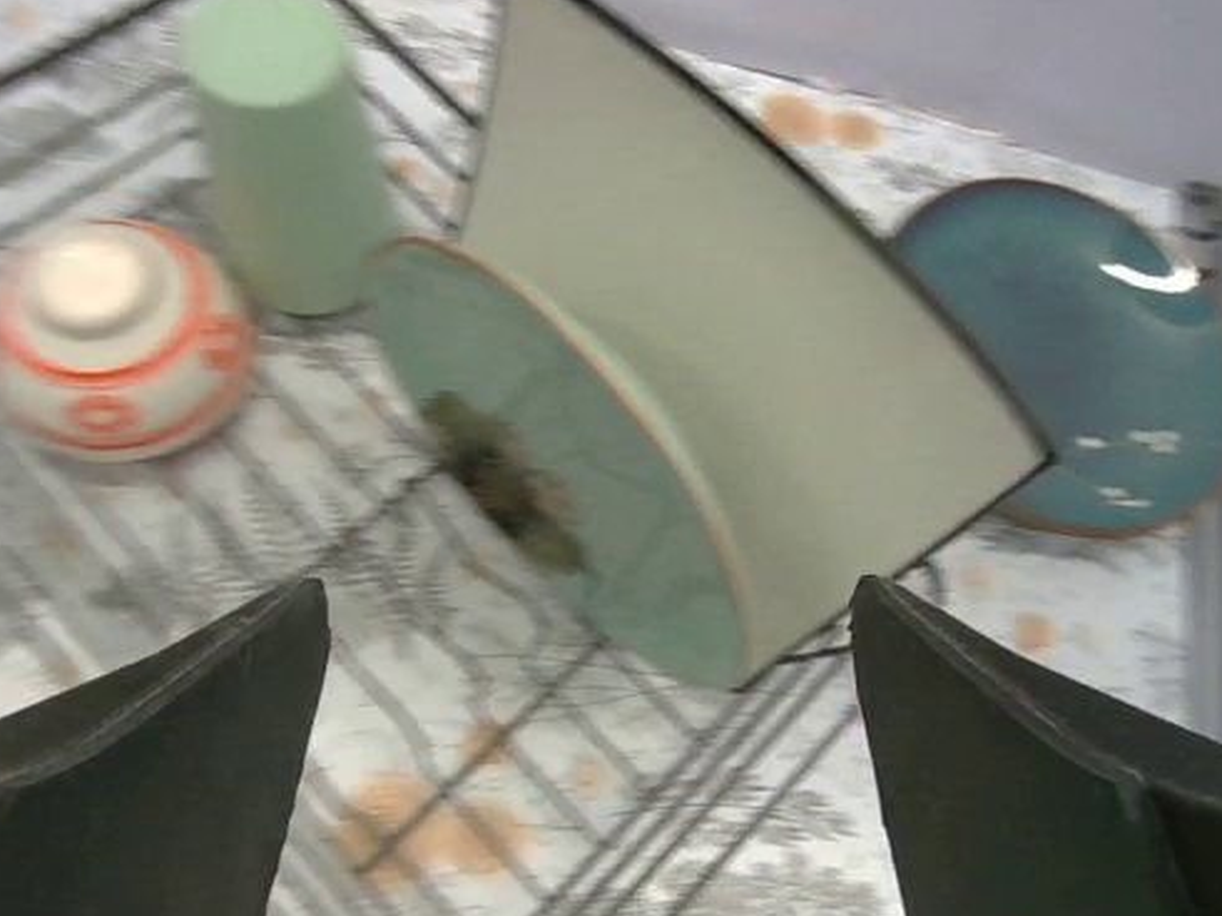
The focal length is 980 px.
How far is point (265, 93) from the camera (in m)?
0.349
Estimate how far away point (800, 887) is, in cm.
42.7
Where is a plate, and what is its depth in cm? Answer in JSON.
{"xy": [1103, 327], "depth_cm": 54.5}
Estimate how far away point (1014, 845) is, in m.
0.092
